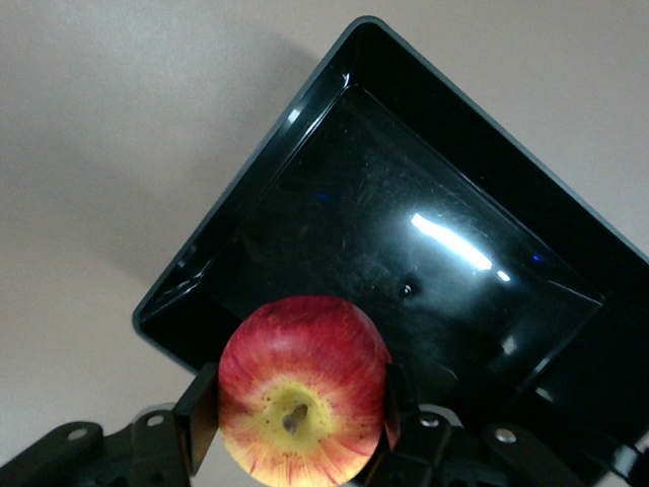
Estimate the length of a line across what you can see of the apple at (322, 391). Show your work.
Actual size: about 6.0 cm
Edges: (219, 391), (385, 391)
Apparent size = 385 - 219 = 166 px
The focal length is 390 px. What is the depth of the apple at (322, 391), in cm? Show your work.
Distance from the camera = focal length * actual size / apparent size = 390 * 6.0 / 166 = 14.1 cm
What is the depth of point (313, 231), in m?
0.36
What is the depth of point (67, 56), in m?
0.33
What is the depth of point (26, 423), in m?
0.40
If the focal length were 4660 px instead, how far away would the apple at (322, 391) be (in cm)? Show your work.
Distance from the camera = focal length * actual size / apparent size = 4660 * 6.0 / 166 = 168.4 cm
